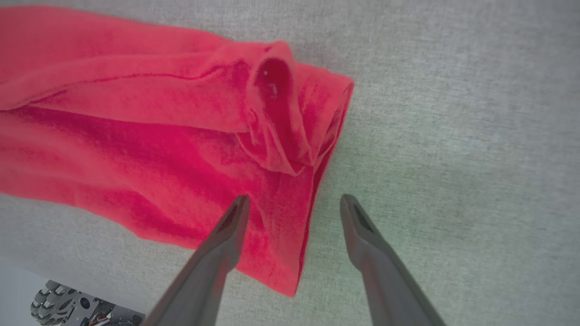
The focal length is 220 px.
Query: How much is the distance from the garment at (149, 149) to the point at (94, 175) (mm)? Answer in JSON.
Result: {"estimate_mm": 43}
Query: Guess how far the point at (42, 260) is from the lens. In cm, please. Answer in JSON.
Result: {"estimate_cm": 18.5}
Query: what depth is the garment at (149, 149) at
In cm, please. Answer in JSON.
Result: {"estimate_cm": 13.4}
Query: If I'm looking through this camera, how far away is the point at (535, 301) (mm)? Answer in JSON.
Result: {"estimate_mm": 115}
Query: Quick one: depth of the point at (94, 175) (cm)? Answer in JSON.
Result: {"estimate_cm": 13.9}
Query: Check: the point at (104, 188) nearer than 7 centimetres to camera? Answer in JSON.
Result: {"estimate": false}
